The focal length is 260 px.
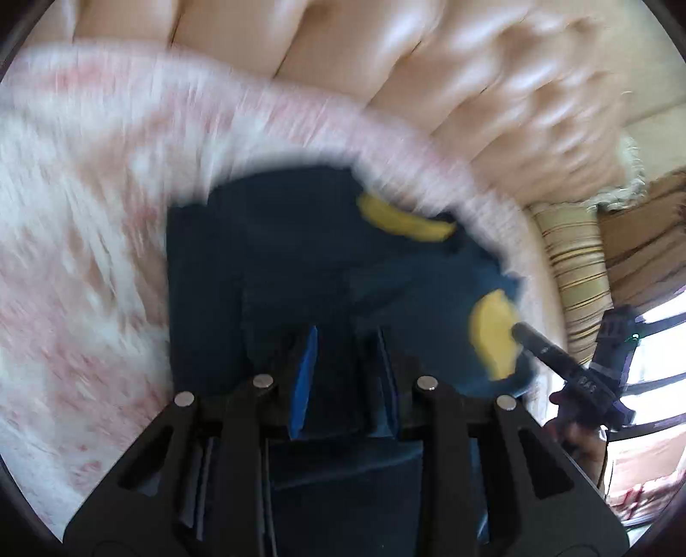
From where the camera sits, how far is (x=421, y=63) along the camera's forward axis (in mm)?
291

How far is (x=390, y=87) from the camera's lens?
1.048 ft

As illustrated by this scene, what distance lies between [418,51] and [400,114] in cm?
11.8

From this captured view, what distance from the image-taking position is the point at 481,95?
356mm

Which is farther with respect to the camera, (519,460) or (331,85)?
(331,85)

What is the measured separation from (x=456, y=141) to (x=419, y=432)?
538mm

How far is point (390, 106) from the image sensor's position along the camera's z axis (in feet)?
1.158

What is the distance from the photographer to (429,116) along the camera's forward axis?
38.8 centimetres

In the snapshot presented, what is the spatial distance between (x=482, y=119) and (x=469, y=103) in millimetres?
58

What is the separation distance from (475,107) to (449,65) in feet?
0.384

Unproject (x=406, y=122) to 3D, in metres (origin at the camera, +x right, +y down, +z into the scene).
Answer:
(0.101, -0.256, 0.391)

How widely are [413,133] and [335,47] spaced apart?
0.216m

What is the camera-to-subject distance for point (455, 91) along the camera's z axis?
1.132 ft

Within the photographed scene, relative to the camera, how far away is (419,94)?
0.343 meters

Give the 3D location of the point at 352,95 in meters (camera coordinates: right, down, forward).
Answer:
(0.008, -0.253, 0.317)

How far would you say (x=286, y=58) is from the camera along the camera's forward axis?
23.8cm

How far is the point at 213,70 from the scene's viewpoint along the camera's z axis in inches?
8.37

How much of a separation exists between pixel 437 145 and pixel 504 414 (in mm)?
505

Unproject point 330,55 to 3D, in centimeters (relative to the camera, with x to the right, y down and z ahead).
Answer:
(-2.1, -27.7, 25.2)

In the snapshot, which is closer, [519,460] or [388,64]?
[519,460]
